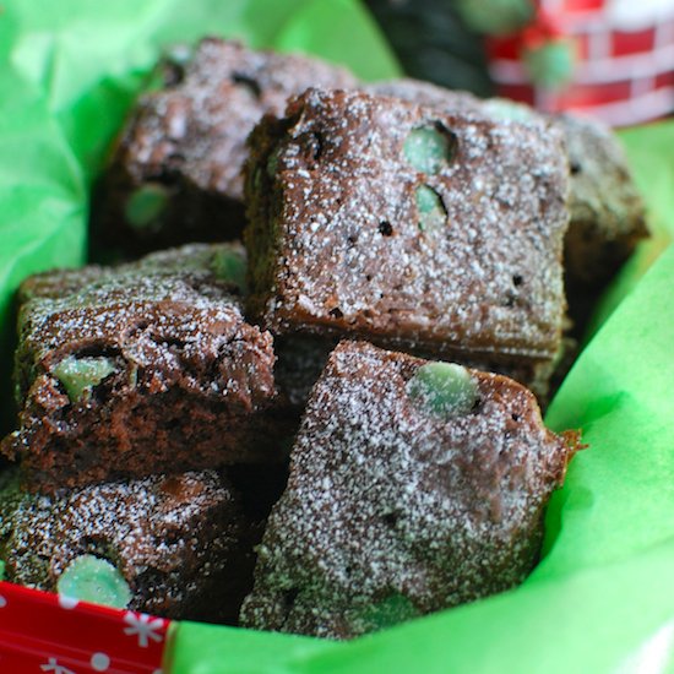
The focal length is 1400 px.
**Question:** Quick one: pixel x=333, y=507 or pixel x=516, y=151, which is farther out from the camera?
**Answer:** pixel x=516, y=151

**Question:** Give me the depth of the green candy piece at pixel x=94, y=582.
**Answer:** 22cm

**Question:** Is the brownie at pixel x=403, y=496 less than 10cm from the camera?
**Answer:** no

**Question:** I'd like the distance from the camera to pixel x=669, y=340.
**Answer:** 24cm

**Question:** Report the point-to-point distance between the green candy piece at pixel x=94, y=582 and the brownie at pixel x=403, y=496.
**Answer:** 5cm

